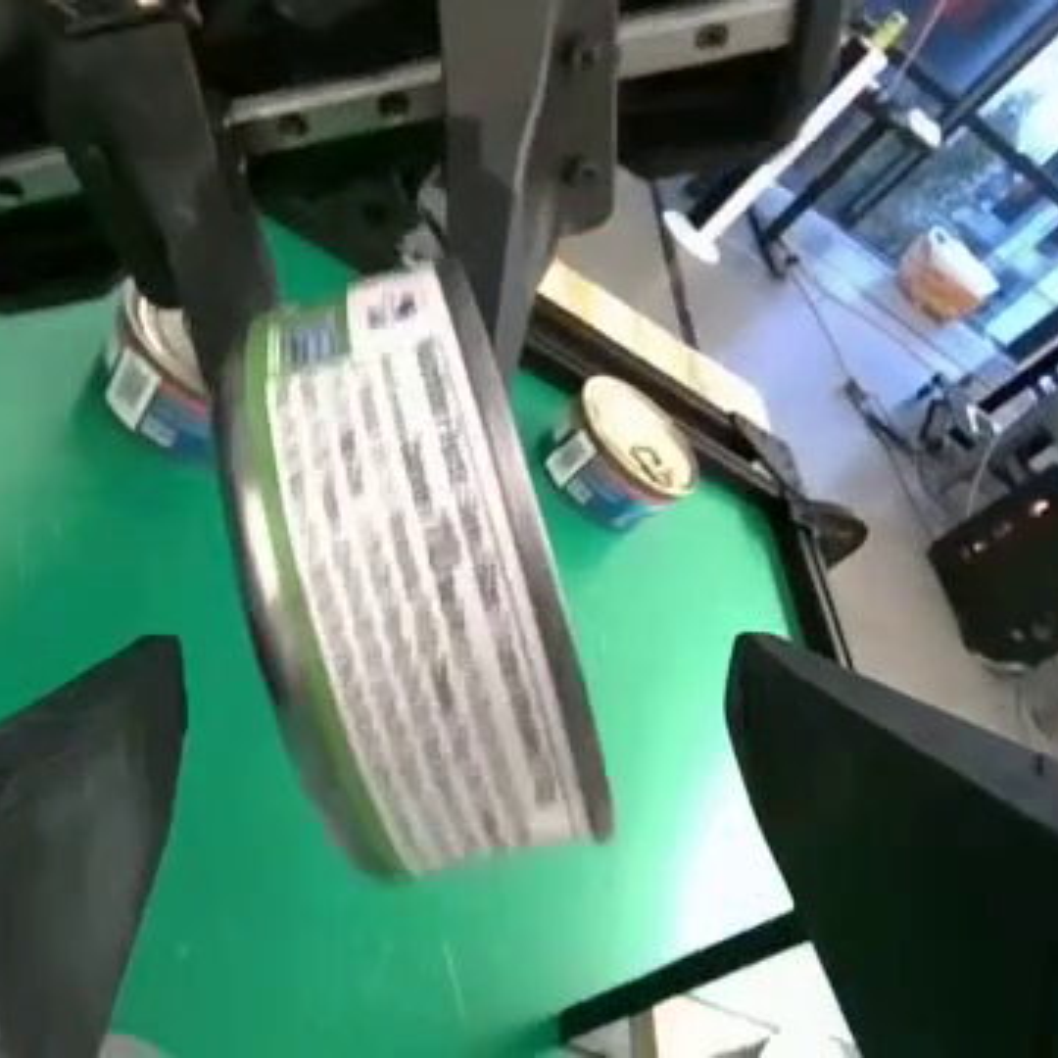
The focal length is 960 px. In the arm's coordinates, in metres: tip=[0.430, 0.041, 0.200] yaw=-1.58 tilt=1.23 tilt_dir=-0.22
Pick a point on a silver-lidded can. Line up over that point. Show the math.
Silver-lidded can: pixel (404, 601)
Spot straight below the gripper: (484, 689)
Offset right in the picture ~ -0.014 m
Offset up in the picture ~ 0.002 m
Picture right, in the arm's axes = (cos(yaw), sin(yaw)) = (cos(-1.58), sin(-1.58)) = (-0.009, -1.000)
Picture up, in the arm's axes = (-sin(yaw), cos(yaw)) = (1.000, -0.009)
Move = offset right * picture right + offset up * picture up = -0.014 * (-0.009, -1.000) + 0.002 * (1.000, -0.009) = (0.002, 0.014) m
New position = tip + move = (0.430, 0.041) + (0.002, 0.014) = (0.432, 0.055) m
Distance to move = sqrt(0.002**2 + 0.014**2) = 0.014 m
Lined up before the move (within 0.02 m)? 0.014 < 0.02, so yes
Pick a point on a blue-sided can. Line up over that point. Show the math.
Blue-sided can: pixel (618, 459)
Spot straight below the gripper: (484, 689)
Offset right in the picture ~ 0.224 m
Offset up in the picture ~ 0.339 m
Picture right, in the arm's axes = (cos(yaw), sin(yaw)) = (cos(-1.58), sin(-1.58)) = (-0.009, -1.000)
Picture up, in the arm's axes = (-sin(yaw), cos(yaw)) = (1.000, -0.009)
Move = offset right * picture right + offset up * picture up = 0.224 * (-0.009, -1.000) + 0.339 * (1.000, -0.009) = (0.337, -0.227) m
New position = tip + move = (0.430, 0.041) + (0.337, -0.227) = (0.767, -0.186) m
Distance to move = sqrt(0.337**2 + (-0.227)**2) = 0.406 m
Lined up before the move (within 0.02 m)? 0.406 >= 0.02, so no
